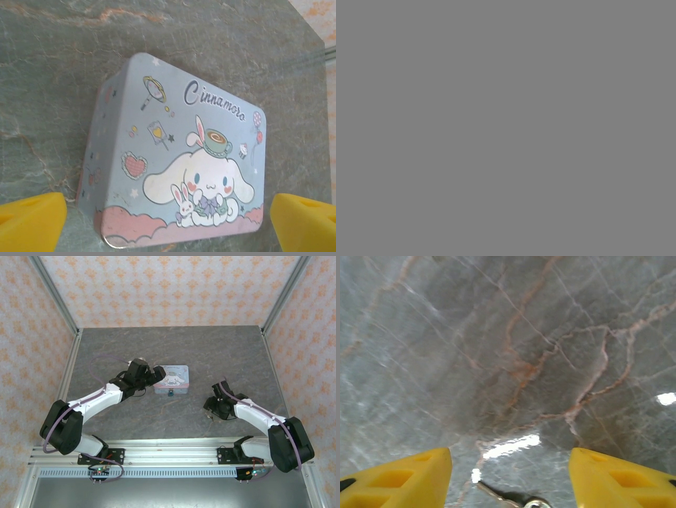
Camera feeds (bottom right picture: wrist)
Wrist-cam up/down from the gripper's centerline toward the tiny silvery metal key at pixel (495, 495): Down
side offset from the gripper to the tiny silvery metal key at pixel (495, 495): Left 8 mm
